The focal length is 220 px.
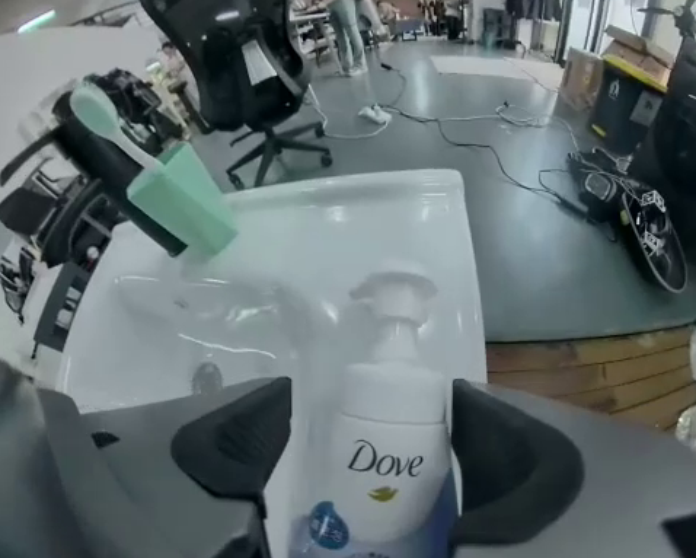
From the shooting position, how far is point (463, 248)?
149 millimetres

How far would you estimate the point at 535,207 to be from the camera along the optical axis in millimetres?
704

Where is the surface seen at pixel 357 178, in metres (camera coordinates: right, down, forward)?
(0.008, -0.094, 0.197)

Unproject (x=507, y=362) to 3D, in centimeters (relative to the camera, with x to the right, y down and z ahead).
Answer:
(49.5, 26.6, 57.1)

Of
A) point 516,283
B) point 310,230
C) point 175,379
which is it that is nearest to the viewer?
point 310,230

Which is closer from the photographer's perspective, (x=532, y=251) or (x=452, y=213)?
(x=452, y=213)

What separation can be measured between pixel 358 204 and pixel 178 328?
26.5 cm

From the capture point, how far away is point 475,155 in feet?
3.03

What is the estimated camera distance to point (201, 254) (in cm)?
22.3

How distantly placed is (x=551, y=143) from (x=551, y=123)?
0.35 meters

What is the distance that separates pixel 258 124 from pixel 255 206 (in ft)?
2.97

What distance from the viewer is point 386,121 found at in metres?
1.24

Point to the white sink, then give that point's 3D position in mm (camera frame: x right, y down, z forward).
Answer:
(335, 239), at (-10, -32, 180)

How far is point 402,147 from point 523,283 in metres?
0.91

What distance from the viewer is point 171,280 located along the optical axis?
0.23m

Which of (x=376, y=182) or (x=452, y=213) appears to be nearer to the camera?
(x=452, y=213)

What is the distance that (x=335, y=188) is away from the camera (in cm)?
20.1

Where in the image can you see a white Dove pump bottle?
(372, 510)

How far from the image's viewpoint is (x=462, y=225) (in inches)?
6.16
